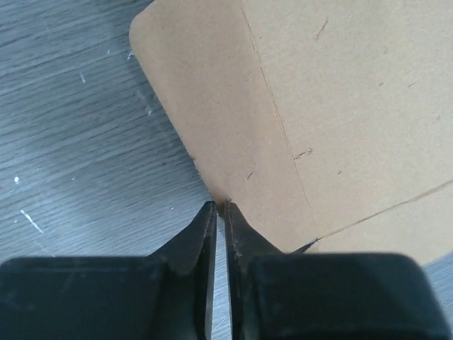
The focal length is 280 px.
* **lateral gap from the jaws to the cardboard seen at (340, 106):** 71 mm to the right
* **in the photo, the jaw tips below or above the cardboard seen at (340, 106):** below
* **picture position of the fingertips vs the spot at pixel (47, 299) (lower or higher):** higher
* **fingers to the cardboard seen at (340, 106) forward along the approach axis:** 51 mm
